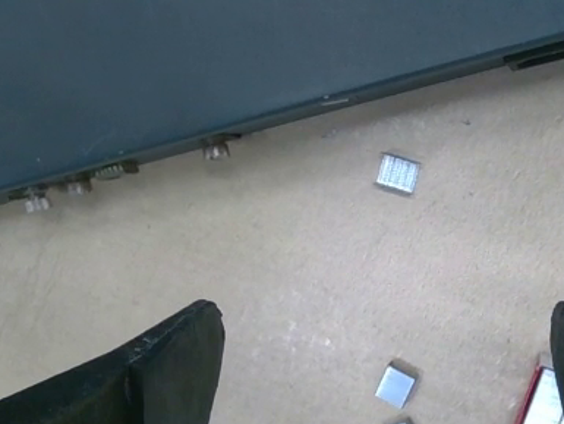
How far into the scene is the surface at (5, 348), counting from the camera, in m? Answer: Approximately 0.344 m.
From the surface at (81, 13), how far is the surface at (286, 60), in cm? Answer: Approximately 8.3 cm.
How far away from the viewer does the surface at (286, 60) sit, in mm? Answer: Approximately 214 mm.
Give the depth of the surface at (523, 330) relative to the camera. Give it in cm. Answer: Approximately 23.0 cm.
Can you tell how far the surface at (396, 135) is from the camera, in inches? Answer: Approximately 9.7 in.
